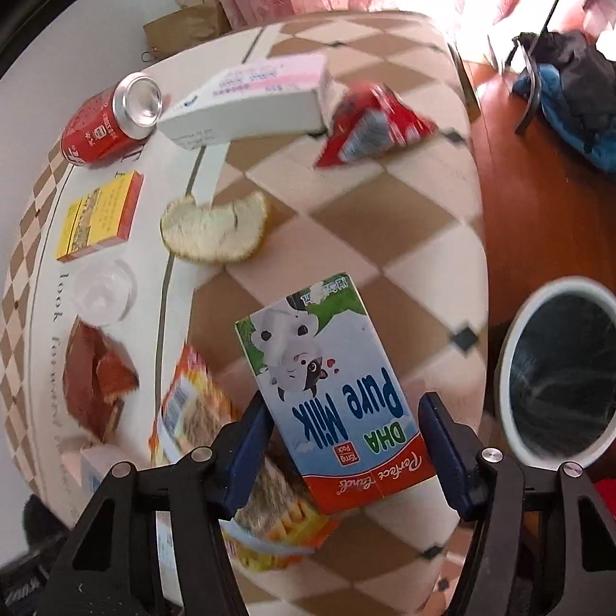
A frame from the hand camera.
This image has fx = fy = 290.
* **the milk carton - width:** 4.8 cm
* **camera depth of the red bag:** 11.2 cm
* **the bin vs the long white box farther:** The bin
* **the milk carton located at (330, 389) to the long white box located at (249, 100) straight line:** 15.8 cm
